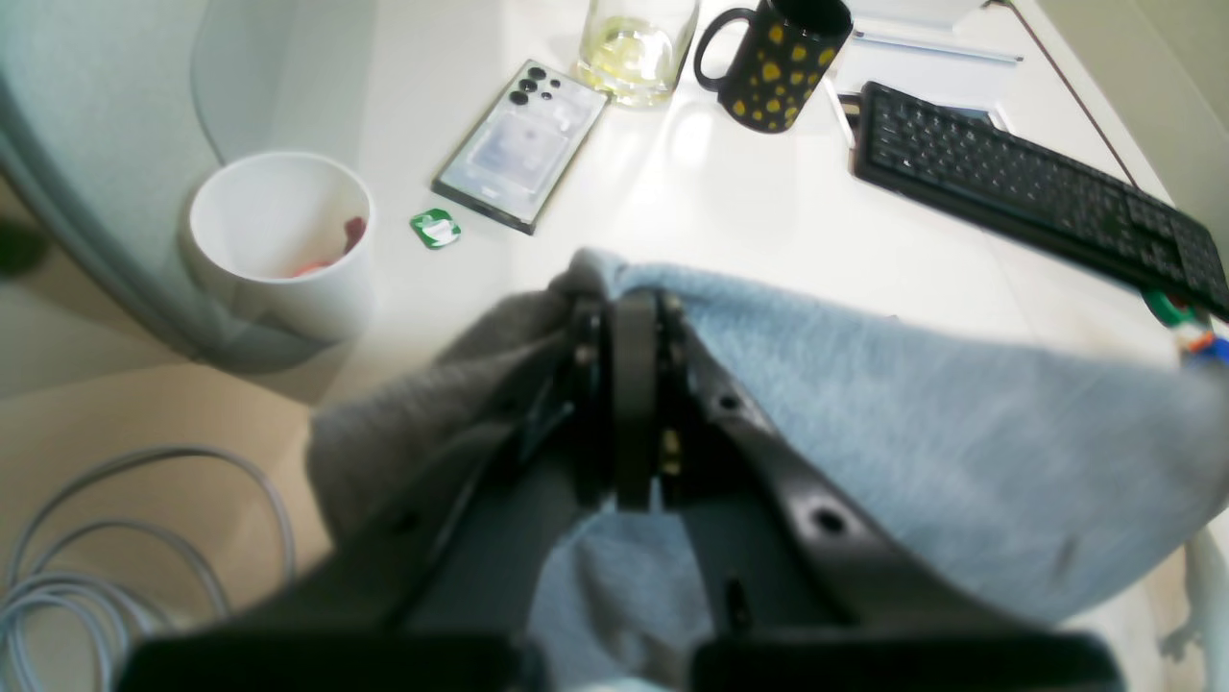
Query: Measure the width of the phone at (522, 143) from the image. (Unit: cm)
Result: 7.9 cm
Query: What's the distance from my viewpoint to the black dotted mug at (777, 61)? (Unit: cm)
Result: 43.2 cm
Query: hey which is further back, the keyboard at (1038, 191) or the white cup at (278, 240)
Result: the keyboard
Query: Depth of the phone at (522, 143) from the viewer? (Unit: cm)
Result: 41.6 cm
